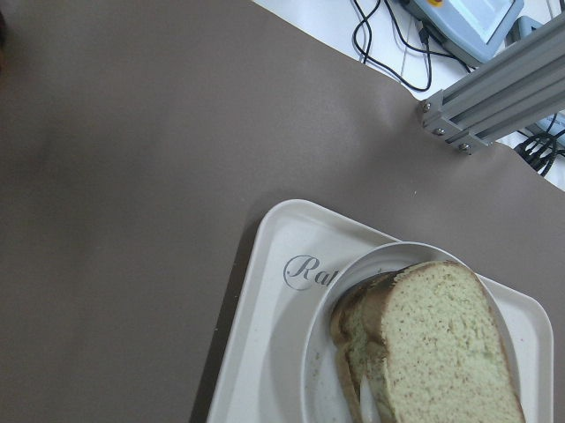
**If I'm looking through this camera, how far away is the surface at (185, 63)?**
Roughly 29.9 cm from the viewpoint.

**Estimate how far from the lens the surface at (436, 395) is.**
Estimated at 25.2 cm.

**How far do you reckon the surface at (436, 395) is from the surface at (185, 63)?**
My estimate is 28.1 cm.

